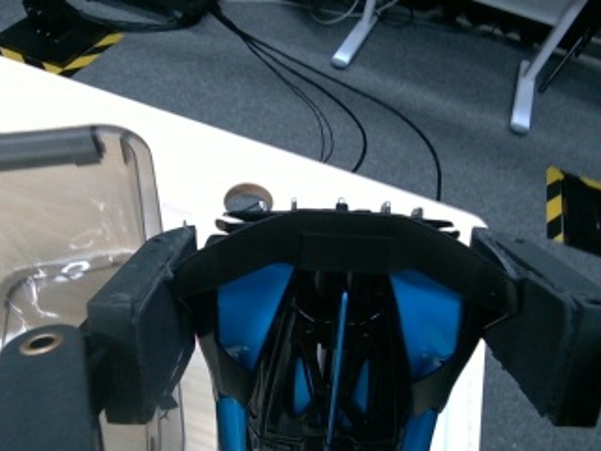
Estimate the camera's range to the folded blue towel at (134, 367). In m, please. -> Not in view.
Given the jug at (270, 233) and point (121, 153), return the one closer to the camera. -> No jug visible.
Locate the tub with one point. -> (10, 245)
